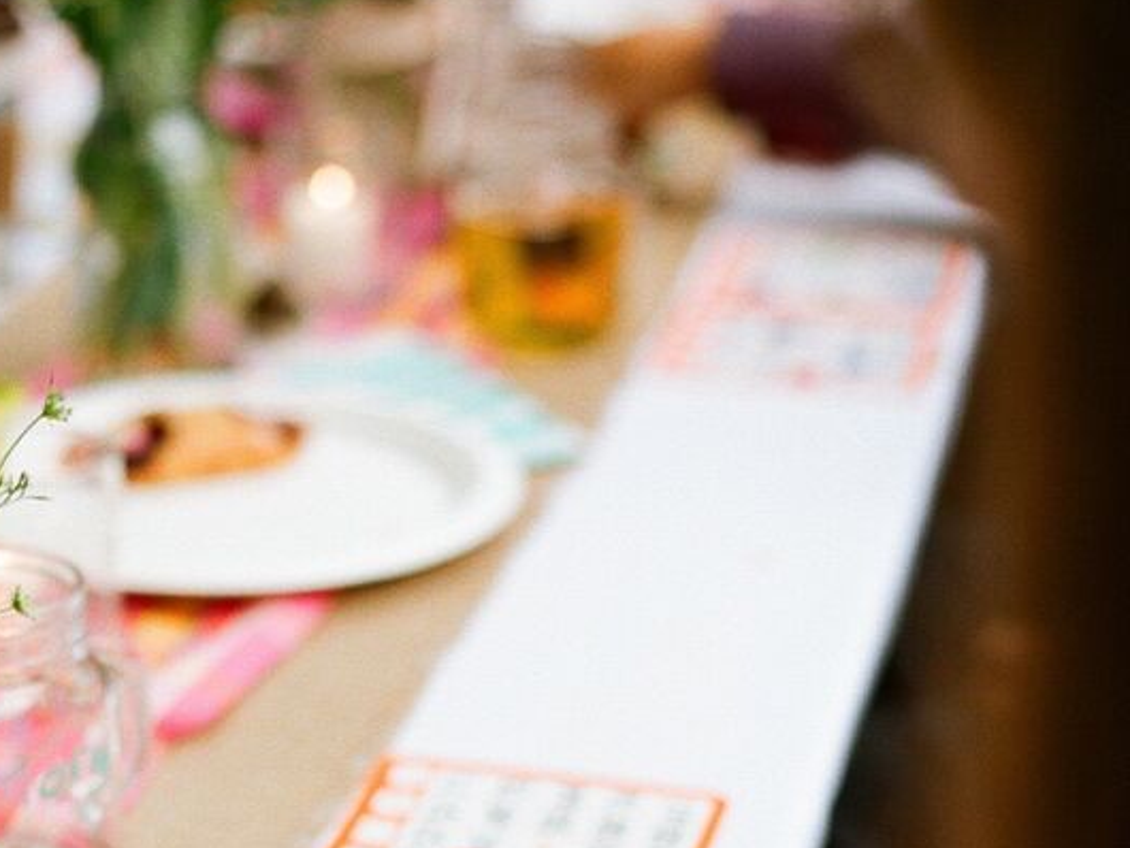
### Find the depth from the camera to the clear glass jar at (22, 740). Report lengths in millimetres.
1400 millimetres

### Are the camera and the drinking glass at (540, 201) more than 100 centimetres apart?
yes

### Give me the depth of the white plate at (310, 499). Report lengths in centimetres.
169.9 centimetres

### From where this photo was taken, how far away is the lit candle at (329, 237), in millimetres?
1893 millimetres

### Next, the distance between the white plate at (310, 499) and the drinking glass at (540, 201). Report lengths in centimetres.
29.8 centimetres

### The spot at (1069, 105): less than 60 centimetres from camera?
no

